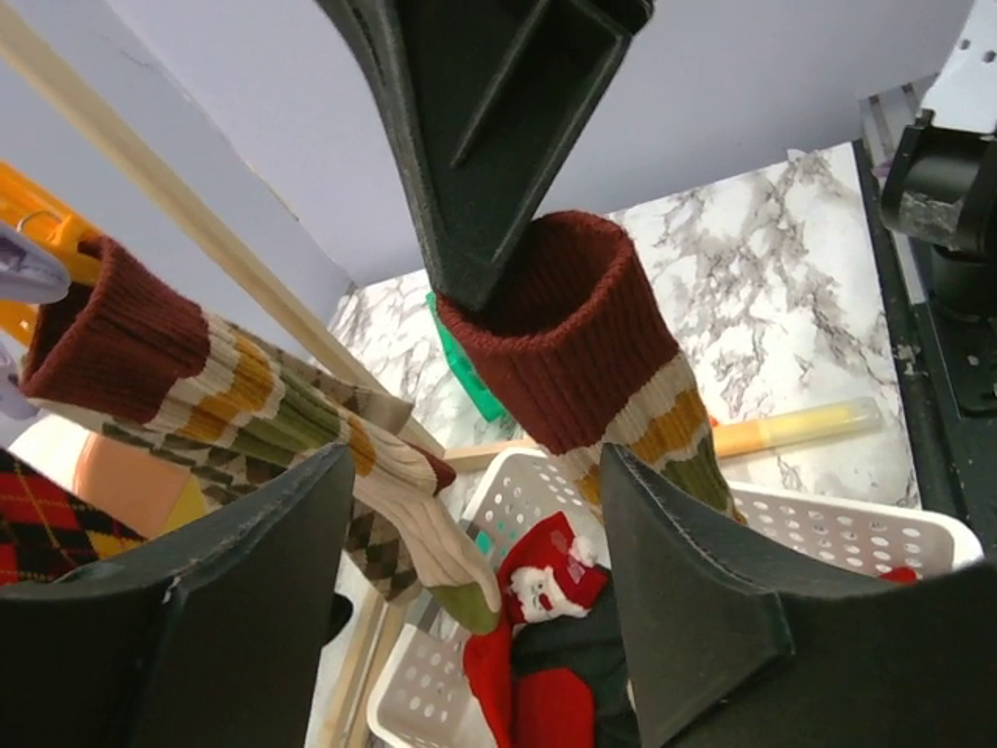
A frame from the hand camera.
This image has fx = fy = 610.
<question>With a gradient filter shading the lower part of the frame, which of the maroon cuff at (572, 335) or the orange clip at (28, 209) receives heavier shading?</question>
<answer>the maroon cuff</answer>
<question>As a shutter curtain closes across the frame starting from the right, which is hidden last, the maroon cuff or the orange clip?</question>
<answer>the orange clip</answer>
<question>In the camera's view, which way, left or right, should the orange clip be pushed to move it toward the gripper?</question>
<answer>right</answer>
